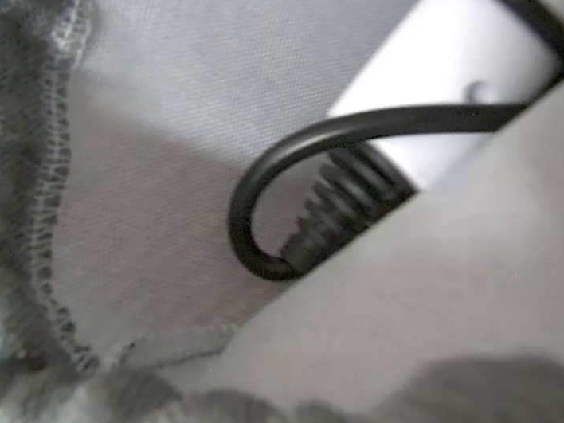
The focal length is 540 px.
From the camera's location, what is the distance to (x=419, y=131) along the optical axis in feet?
0.354

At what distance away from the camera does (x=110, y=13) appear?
11.4 cm

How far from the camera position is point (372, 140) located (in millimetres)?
110

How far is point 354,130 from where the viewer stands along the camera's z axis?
4.28 inches
